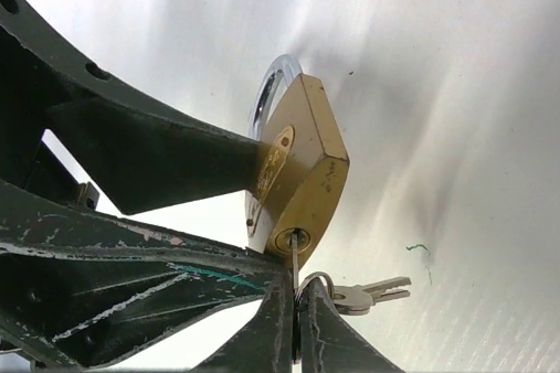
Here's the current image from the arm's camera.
- If you start at the small key at <356, 298> and move toward the small padlock at <297, 185> in the picture, do you go down or up?
A. down
B. up
- B. up
- Moving the gripper 5 centimetres ahead, are its fingertips left short of the small padlock at <297, 185>?
A. Yes
B. No
- B. No
- As pictured, are the gripper fingers to the right or the left of the small key at <356, 298>?
A. right
B. left
- B. left
